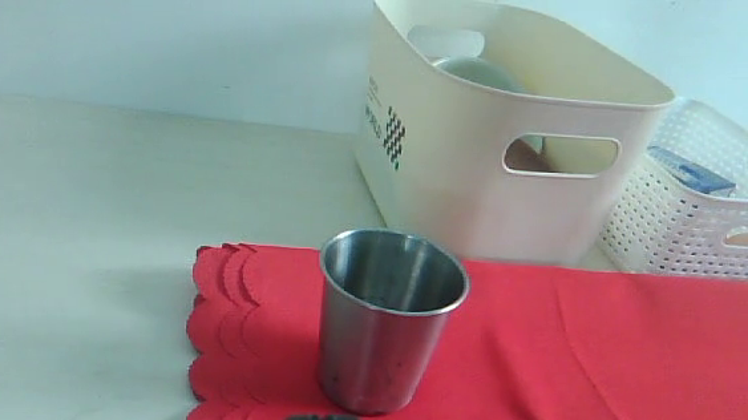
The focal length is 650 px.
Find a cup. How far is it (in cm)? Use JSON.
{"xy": [389, 319], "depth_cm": 29.8}
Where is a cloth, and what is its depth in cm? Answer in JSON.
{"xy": [257, 352], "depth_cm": 37.8}
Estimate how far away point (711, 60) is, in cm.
64.0
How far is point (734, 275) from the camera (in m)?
0.496
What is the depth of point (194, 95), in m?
0.631
